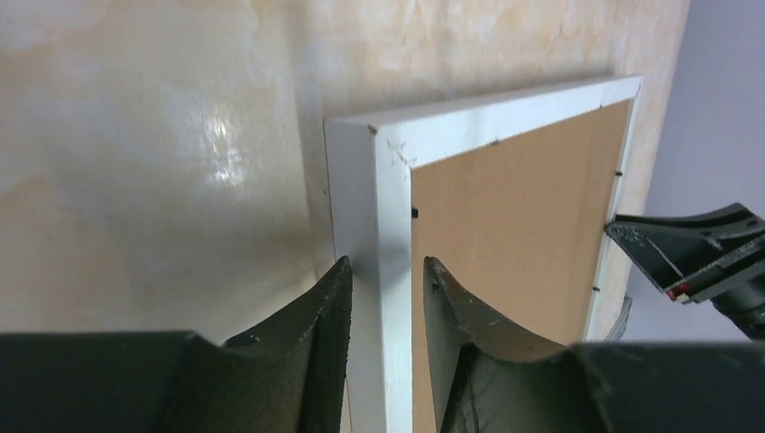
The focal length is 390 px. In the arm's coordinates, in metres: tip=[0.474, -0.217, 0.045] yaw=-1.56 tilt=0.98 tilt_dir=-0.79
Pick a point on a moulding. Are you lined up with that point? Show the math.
Moulding: pixel (374, 199)
Going straight down, the gripper lands at: (389, 267)
Offset right in the image ≈ -0.012 m
Offset up in the image ≈ 0.029 m
Image right, in the arm's axes = (cos(yaw), sin(yaw)) = (cos(-1.56), sin(-1.56)) = (0.011, -1.000)
Image up, in the arm's axes = (-sin(yaw), cos(yaw)) = (1.000, 0.011)
Move = offset right * image right + offset up * image up = -0.012 * (0.011, -1.000) + 0.029 * (1.000, 0.011) = (0.029, 0.012) m
Goal = tip + move = (0.474, -0.217) + (0.029, 0.012) = (0.503, -0.205) m
Length of the move = sqrt(0.029^2 + 0.012^2) = 0.031 m
Lined up (within 0.02 m)? 0.031 >= 0.02, so no
